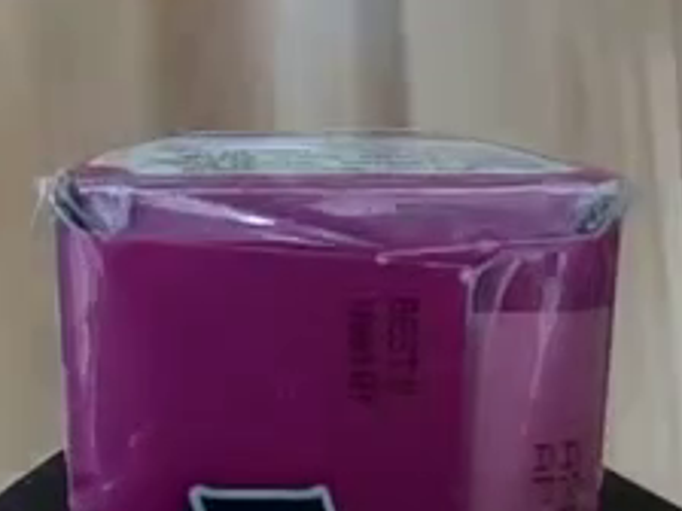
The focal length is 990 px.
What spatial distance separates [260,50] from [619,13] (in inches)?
4.80

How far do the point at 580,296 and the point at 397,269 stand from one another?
0.013 metres

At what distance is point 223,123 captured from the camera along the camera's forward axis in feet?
1.111

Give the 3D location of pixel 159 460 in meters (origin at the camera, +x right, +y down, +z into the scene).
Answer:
(-0.013, 0.014, 0.066)

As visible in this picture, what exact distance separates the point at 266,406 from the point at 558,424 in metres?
0.020

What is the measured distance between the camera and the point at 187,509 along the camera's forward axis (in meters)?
0.066

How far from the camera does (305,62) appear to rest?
0.342 metres

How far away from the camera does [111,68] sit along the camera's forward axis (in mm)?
339

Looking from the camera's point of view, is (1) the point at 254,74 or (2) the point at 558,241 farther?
(1) the point at 254,74

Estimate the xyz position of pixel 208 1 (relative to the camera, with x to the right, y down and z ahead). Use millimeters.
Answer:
(-47, -88, 342)

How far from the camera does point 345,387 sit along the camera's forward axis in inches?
2.57

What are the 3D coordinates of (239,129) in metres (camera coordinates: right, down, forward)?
(-0.036, -0.043, 0.339)

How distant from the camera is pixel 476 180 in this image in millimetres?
68

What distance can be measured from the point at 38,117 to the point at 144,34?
47 millimetres

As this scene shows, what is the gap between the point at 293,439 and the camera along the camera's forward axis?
0.066m

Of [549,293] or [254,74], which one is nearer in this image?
[549,293]

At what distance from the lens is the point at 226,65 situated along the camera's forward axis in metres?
0.341

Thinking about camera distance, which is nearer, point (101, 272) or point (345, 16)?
point (101, 272)

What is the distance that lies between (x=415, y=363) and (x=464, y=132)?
284 millimetres

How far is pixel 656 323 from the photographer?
1.114 feet
